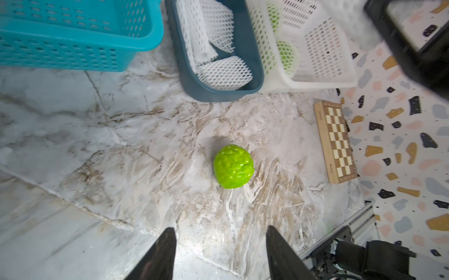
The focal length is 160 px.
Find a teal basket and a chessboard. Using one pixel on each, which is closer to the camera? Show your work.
Teal basket: pixel (61, 34), depth ≈ 13.1 cm
Chessboard: pixel (337, 151), depth ≈ 47.6 cm
Comparison: 13.1 < 47.6
Closer to the camera: teal basket
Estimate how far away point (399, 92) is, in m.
0.515
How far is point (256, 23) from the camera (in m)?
0.316
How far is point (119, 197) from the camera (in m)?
0.218
